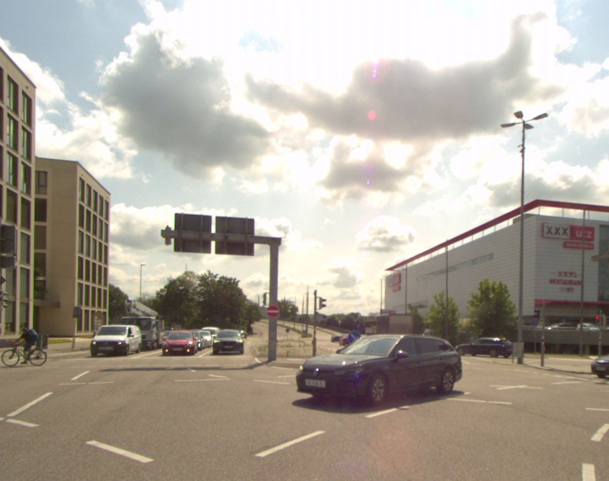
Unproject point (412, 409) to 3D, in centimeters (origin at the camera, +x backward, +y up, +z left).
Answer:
(-854, -348, -228)

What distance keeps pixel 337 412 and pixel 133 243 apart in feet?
238

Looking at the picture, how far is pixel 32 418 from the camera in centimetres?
816

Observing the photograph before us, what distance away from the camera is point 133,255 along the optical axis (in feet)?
249

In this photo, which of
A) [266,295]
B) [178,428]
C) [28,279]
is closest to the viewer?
[178,428]

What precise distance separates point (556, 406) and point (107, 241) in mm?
76516

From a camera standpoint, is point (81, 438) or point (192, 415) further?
point (192, 415)

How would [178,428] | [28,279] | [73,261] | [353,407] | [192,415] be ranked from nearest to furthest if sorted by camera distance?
[178,428] < [192,415] < [353,407] < [28,279] < [73,261]

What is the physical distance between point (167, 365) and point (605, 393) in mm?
16808

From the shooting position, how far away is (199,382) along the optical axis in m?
13.4

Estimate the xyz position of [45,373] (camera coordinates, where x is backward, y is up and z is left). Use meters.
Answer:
(-16.54, -4.87, 9.17)

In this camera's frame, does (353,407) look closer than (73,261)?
Yes

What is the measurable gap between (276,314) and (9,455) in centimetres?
1526

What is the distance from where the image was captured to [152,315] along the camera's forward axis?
3745cm

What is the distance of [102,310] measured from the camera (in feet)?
237

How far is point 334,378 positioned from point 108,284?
246 feet

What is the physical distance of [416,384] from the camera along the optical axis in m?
9.45

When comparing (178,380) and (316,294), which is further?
(316,294)

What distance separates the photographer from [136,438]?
21.7 ft

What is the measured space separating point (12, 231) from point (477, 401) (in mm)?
20755

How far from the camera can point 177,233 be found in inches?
832

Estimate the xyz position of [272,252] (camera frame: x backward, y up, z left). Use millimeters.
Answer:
(-21435, -671, 1363)

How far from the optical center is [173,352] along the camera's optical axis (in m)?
25.6
